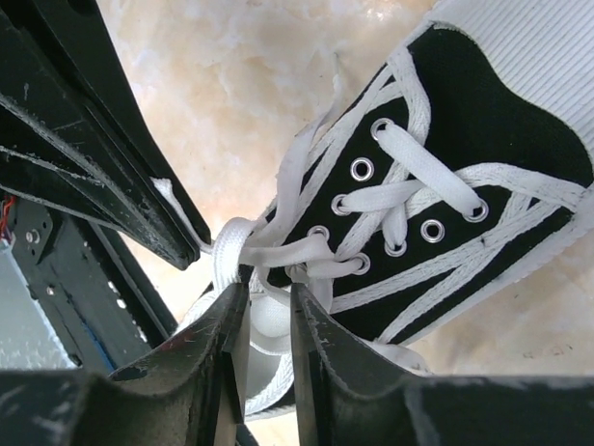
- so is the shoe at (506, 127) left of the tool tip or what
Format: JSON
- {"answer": false}
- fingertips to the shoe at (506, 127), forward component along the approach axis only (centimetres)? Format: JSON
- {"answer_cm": 3}
